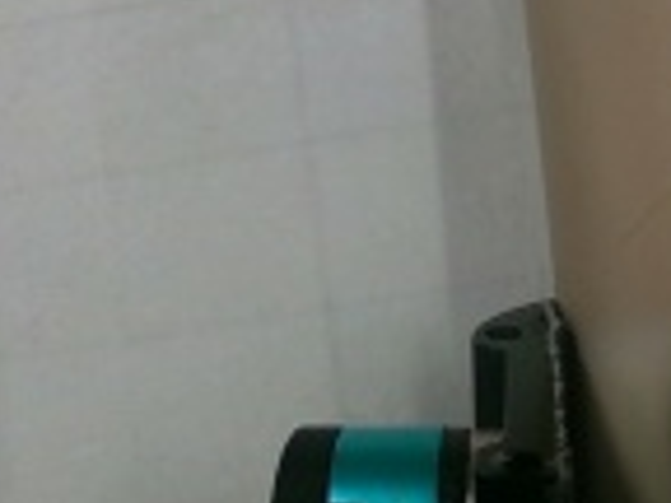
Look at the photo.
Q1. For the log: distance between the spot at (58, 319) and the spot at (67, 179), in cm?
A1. Just about 1.7 centimetres.

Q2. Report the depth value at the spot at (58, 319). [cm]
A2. It's roughly 12.4 centimetres from the lens.

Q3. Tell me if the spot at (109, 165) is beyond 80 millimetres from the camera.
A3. yep

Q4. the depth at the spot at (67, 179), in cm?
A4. The camera is 12.8 centimetres from the spot at (67, 179).

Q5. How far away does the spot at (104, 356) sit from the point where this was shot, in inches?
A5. The camera is 4.8 inches from the spot at (104, 356).

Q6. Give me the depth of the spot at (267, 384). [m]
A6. Roughly 0.116 metres.

